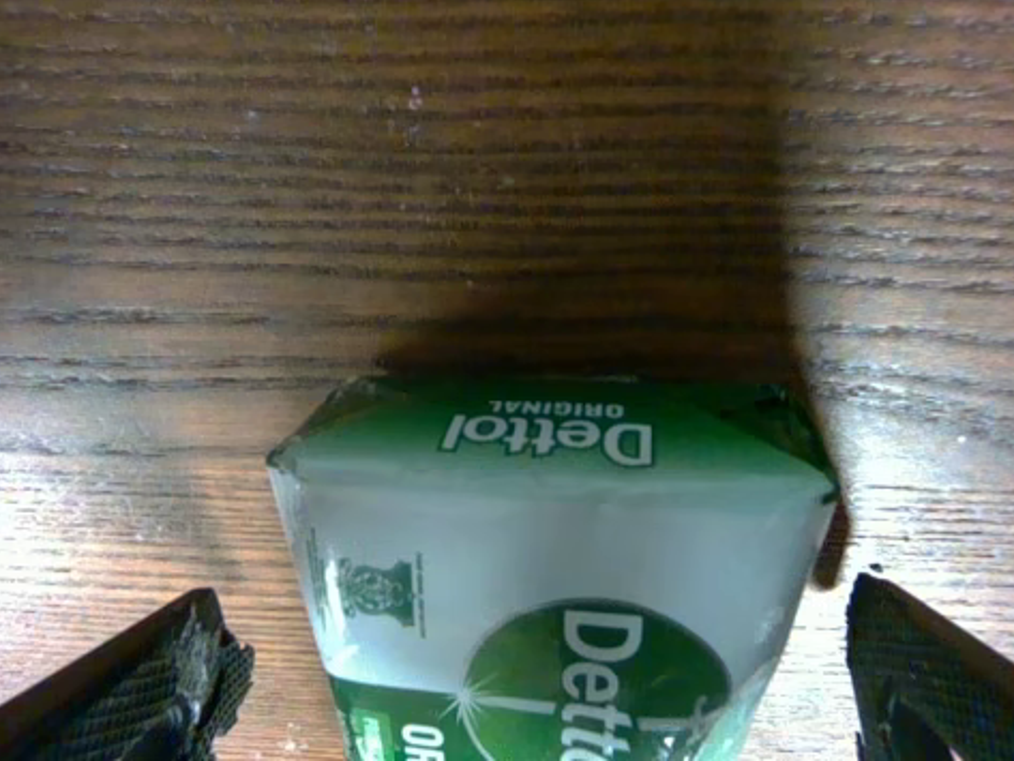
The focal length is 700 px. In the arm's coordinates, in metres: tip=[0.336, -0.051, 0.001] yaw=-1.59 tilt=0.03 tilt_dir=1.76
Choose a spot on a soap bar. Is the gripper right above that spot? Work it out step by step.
Soap bar: at (554, 532)
Spot straight below the gripper: (509, 571)
Gap right in the picture ≈ 0.004 m
Gap up in the picture ≈ 0.032 m
Picture right, in the arm's axes = (cos(yaw), sin(yaw)) = (cos(-1.59), sin(-1.59)) = (-0.019, -1.000)
Picture up, in the arm's axes = (-sin(yaw), cos(yaw)) = (1.000, -0.019)
Move = gap right * picture right + gap up * picture up = 0.004 * (-0.019, -1.000) + 0.032 * (1.000, -0.019) = (0.032, -0.005) m
New position = tip + move = (0.336, -0.051) + (0.032, -0.005) = (0.368, -0.056) m
Distance to move = sqrt(0.032^2 + (-0.005)^2) = 0.032 m
Lined up (within 0.02 m)? 0.032 >= 0.02, so no
